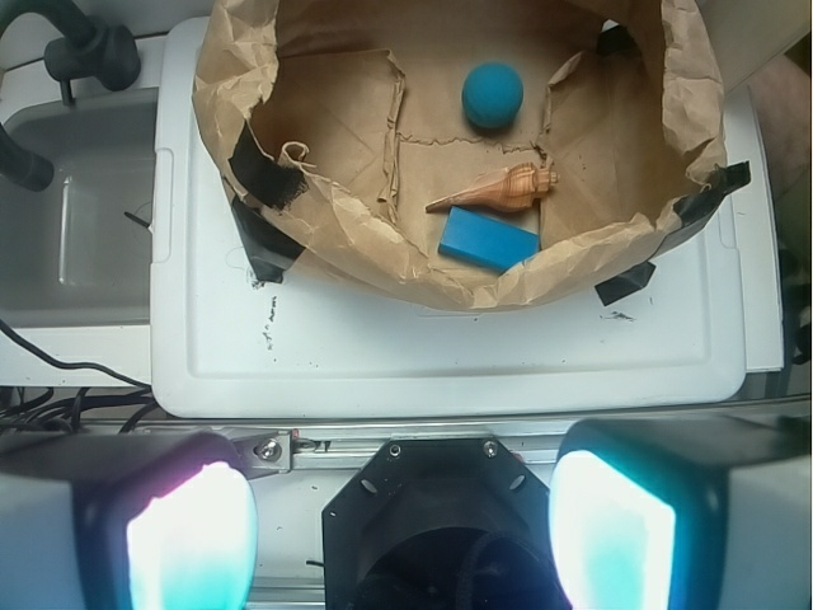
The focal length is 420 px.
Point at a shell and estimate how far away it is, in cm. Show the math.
Pixel: (506, 189)
Opposite edges: (426, 210), (557, 179)
Size in pixels = √((557 - 426)² + (210 - 179)²) = 135 px
Actual size ≈ 8.7 cm
Depth = focal length · actual size / size in pixels = 420 · 8.7 / 135 = 27.1 cm
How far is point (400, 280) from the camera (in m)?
0.164
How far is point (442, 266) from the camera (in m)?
0.283
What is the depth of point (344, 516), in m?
0.258
